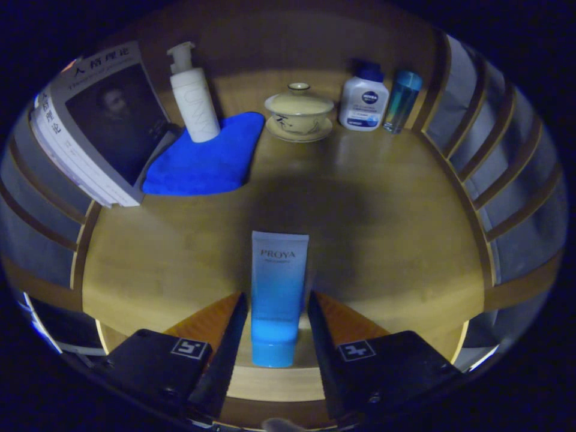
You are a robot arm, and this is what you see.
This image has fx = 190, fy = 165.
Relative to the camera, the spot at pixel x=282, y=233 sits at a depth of 17.2 centimetres.
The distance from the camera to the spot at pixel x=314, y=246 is 16.6 centimetres.
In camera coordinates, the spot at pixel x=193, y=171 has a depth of 19.1 centimetres.
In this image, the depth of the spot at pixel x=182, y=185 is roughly 19.2 centimetres.
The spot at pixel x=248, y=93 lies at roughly 21.4 centimetres from the camera.
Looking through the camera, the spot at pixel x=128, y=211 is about 19.0 centimetres away.
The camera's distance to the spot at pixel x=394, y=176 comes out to 20.9 centimetres.
